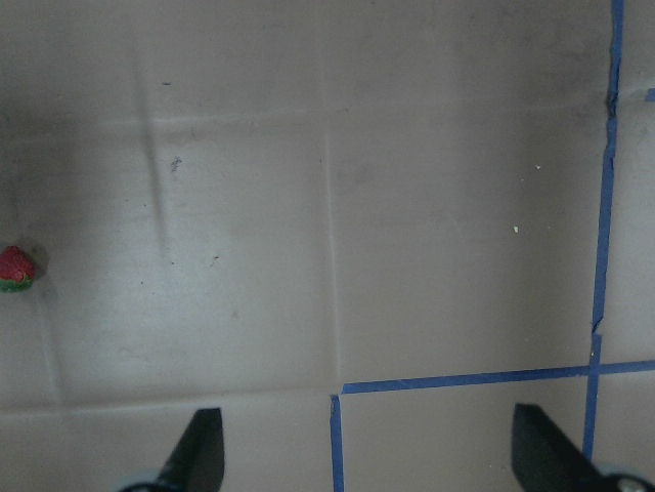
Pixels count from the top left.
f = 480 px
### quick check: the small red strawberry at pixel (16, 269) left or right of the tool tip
left

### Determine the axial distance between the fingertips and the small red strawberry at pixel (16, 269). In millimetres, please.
213 mm

